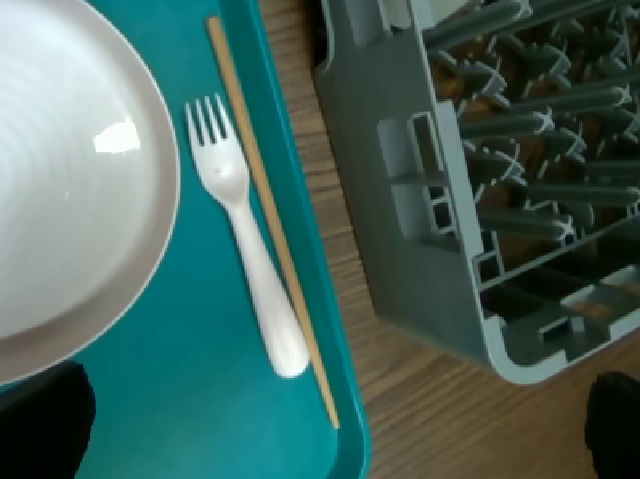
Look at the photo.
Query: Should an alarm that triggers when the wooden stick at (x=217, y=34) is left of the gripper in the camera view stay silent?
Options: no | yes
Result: no
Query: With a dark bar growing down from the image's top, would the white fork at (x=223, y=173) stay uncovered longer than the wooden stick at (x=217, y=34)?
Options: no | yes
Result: yes
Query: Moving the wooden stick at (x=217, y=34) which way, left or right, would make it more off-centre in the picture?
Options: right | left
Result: left
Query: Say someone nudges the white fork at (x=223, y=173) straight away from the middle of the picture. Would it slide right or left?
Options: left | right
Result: left
